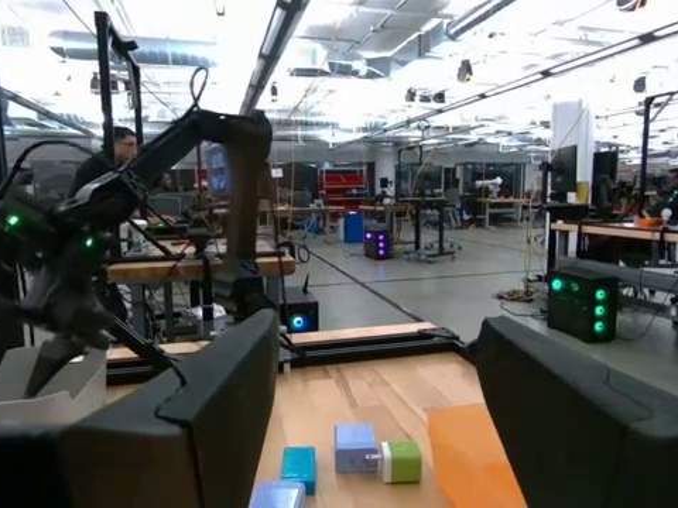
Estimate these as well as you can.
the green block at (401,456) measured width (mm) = 40
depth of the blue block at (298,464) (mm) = 471
